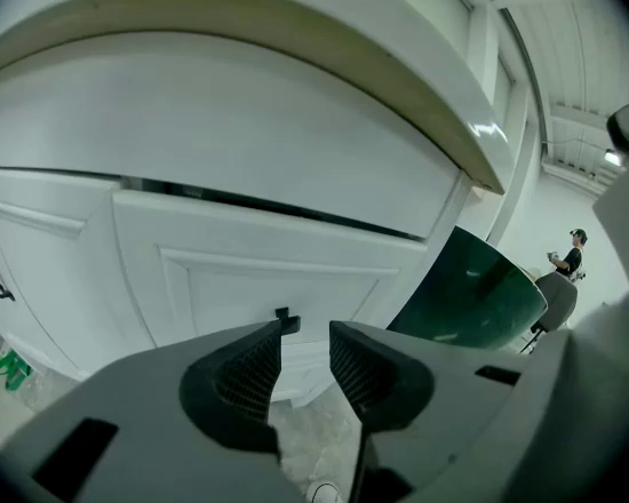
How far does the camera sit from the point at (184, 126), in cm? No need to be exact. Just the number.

7

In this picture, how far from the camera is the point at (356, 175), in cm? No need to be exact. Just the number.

12

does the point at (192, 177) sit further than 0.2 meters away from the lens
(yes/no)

no

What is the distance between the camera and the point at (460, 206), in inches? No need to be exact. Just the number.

7

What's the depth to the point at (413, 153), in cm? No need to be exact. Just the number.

13

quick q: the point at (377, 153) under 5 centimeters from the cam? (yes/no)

no

